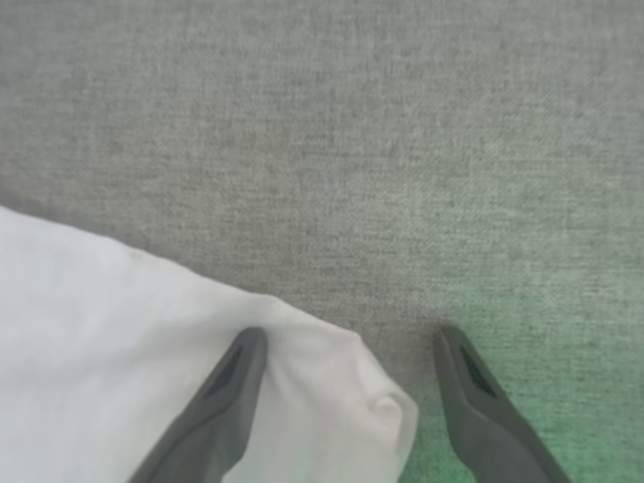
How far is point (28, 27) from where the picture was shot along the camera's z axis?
116 millimetres

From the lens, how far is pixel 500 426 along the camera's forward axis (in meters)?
0.067

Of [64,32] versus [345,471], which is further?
[64,32]

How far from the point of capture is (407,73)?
0.348 feet

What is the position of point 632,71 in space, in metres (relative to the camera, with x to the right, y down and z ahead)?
(0.078, -0.043, 0.103)

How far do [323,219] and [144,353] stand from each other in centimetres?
5.3

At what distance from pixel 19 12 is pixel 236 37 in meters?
0.061

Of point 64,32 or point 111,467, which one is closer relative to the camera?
point 111,467

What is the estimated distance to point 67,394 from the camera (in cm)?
9.8

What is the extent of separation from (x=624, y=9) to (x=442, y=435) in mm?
117

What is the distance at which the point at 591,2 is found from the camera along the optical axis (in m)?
0.107

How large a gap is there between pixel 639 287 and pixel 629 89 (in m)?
0.049

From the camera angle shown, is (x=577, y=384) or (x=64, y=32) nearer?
(x=577, y=384)

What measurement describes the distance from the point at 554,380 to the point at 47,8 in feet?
0.524

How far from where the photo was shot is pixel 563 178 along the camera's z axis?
9.9 cm

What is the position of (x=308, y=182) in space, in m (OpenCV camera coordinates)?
(-0.003, -0.014, 0.102)

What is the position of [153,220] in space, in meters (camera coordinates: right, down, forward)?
(-0.040, -0.005, 0.103)

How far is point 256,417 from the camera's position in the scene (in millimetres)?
94

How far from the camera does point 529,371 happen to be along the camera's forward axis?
0.300 ft

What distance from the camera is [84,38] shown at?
11.4 centimetres
